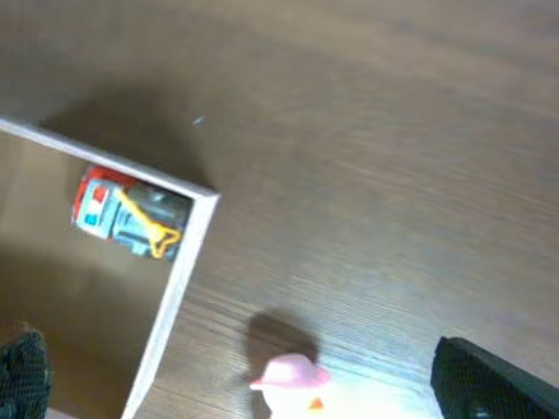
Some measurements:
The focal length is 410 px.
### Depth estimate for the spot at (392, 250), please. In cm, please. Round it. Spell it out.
Thirty-nine centimetres.

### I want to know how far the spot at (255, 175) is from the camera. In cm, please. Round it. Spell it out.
Thirty-eight centimetres.

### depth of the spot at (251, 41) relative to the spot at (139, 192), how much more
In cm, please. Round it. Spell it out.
Seven centimetres.

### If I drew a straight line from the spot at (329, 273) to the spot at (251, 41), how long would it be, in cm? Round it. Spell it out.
Twenty-three centimetres.

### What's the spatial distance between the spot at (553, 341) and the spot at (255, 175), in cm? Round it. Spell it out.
Thirty-two centimetres.

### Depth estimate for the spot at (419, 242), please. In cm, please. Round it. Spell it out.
Thirty-nine centimetres.

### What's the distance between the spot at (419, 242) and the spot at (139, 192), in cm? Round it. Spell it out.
Twenty-five centimetres.

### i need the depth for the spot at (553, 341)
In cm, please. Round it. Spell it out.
Forty centimetres.

